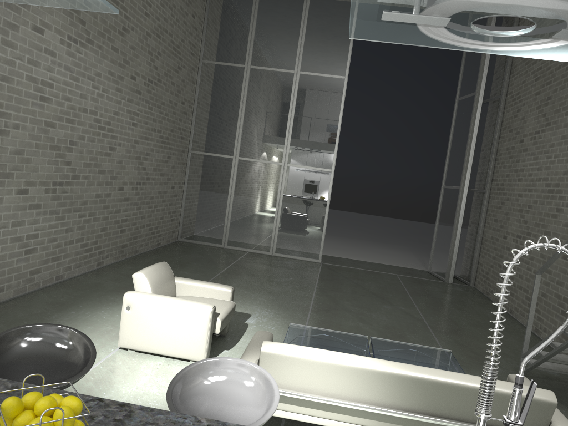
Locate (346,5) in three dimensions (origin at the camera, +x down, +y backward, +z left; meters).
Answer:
(-4.35, -10.29, -1.32)

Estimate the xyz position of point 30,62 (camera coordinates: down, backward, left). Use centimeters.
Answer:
(-159, -523, 269)

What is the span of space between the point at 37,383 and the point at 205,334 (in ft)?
7.92

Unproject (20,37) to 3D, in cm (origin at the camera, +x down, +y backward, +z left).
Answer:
(-179, -502, 269)

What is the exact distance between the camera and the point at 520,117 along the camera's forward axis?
9.04 meters

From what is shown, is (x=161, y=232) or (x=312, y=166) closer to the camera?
(x=161, y=232)

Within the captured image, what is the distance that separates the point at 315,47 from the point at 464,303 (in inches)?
234

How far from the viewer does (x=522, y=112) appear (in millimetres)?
8960

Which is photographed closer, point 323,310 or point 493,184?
point 323,310

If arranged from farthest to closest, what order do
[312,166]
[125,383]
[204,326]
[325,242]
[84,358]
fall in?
[325,242], [312,166], [204,326], [125,383], [84,358]

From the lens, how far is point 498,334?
680 cm

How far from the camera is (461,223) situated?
10285 mm

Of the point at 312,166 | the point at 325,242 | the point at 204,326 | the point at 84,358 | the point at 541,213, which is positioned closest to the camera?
the point at 84,358

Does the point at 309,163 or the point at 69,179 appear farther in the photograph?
the point at 309,163

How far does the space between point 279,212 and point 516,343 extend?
5.53 m

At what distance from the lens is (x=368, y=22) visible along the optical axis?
31.5 inches

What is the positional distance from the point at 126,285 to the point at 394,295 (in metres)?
4.38

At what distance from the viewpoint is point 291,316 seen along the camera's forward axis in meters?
6.31

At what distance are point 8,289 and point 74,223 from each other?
137cm

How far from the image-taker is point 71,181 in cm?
636

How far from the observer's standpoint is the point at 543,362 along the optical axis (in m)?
4.80

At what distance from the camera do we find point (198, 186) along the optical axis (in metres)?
10.9

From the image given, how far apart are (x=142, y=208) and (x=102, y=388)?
5.39 metres
